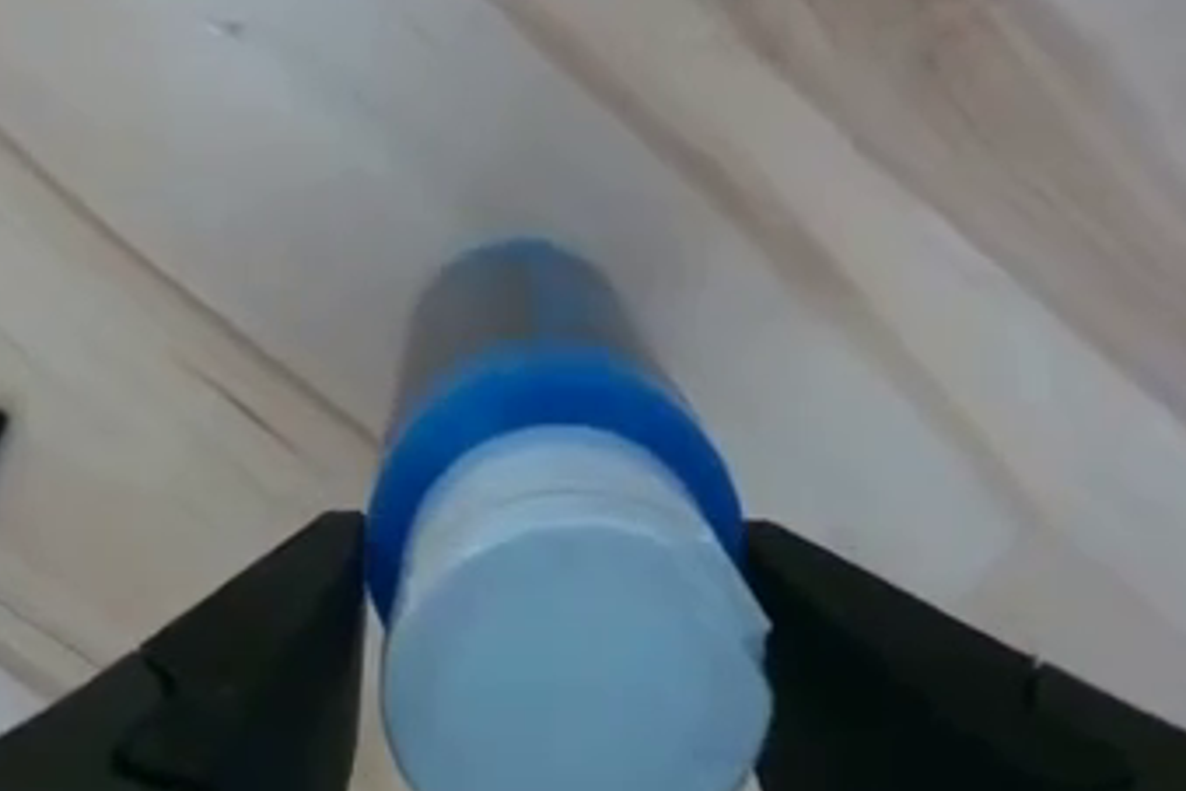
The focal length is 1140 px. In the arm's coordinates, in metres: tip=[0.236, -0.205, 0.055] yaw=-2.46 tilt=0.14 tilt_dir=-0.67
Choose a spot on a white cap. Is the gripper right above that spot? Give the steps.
White cap: at (575, 635)
Going straight down, the gripper lands at: (550, 560)
Gap right in the image ≈ 0.000 m
Gap up in the image ≈ 0.006 m (measured parallel to the ground, though from here the point appears below the landing spot)
Image right, in the arm's axes = (cos(yaw), sin(yaw)) = (cos(-2.46), sin(-2.46)) = (-0.777, -0.630)
Image up, in the arm's axes = (-sin(yaw), cos(yaw)) = (0.630, -0.777)
Move = gap right × image right + gap up × image up = 0.000 × (-0.777, -0.630) + 0.006 × (0.630, -0.777) = (0.004, -0.005) m
New position = tip + move = (0.236, -0.205) + (0.004, -0.005) = (0.240, -0.210) m
Length of the move = √(0.004² + (-0.005)²) = 0.006 m
Lined up (within 0.02 m)? 0.006 < 0.02, so yes
